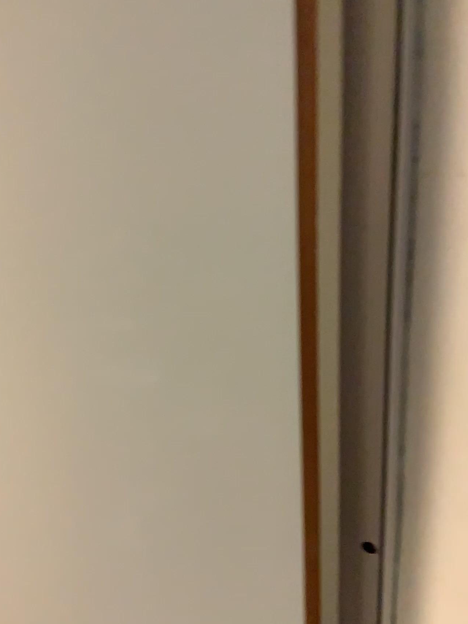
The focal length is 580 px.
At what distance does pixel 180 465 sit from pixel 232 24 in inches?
13.9

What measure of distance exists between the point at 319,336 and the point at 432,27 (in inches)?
15.2

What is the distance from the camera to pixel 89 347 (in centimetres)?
47

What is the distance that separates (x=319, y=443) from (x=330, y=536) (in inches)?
6.2

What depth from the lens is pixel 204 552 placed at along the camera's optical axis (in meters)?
0.54

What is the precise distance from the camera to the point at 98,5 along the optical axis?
39 centimetres

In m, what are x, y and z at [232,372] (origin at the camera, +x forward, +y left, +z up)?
(0.48, 0.00, -0.05)

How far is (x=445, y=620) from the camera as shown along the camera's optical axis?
0.61 metres

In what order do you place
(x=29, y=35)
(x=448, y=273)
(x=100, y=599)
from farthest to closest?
(x=100, y=599)
(x=448, y=273)
(x=29, y=35)

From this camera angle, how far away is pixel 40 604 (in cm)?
55

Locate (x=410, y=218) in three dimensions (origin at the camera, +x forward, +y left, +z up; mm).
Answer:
(484, -146, 78)

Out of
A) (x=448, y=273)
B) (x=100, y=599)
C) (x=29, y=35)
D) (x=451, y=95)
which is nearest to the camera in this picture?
(x=29, y=35)

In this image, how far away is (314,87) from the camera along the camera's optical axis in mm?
502

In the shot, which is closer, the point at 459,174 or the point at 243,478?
the point at 459,174

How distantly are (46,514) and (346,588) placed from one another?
355 mm

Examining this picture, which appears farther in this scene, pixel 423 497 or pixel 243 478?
pixel 423 497

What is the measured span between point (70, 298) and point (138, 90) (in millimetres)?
165

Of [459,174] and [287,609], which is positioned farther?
[287,609]

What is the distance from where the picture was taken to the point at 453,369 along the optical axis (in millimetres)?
522

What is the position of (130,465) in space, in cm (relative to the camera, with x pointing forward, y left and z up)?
(51, 9, -13)

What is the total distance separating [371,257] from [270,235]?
19cm

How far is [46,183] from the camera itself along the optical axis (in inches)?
16.7

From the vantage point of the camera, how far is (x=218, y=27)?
15.6 inches
